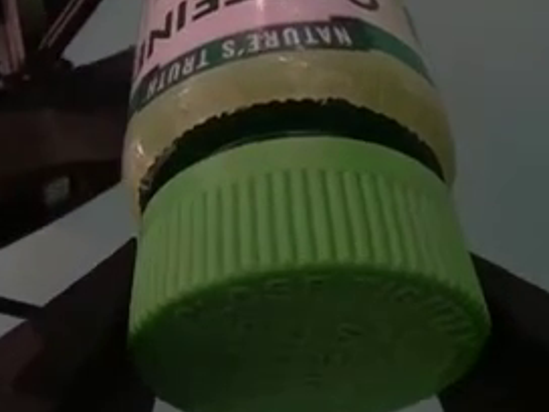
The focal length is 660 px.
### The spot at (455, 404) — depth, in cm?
9.3 cm.

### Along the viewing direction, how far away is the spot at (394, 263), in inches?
2.7 in.

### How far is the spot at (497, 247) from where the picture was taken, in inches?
9.0 in.

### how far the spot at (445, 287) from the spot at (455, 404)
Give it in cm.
2.9 cm.

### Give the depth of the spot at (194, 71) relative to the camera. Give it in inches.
3.4 in.

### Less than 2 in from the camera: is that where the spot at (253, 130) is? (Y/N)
N.

